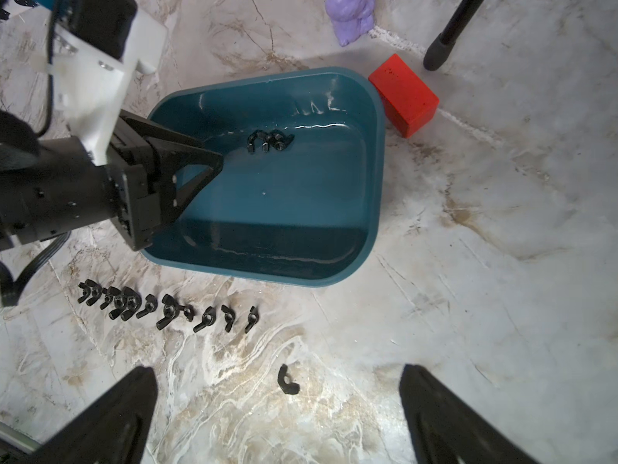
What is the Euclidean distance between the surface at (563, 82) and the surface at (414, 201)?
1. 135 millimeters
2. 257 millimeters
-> 1
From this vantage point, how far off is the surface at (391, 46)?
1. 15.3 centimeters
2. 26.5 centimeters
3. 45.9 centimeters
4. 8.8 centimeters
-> 2
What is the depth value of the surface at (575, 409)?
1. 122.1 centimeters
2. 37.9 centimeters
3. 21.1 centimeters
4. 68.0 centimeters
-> 3
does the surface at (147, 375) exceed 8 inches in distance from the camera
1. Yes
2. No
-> 2
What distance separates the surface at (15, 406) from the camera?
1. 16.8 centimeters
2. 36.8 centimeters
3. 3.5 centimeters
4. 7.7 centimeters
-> 2
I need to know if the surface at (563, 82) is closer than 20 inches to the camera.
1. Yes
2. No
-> 1
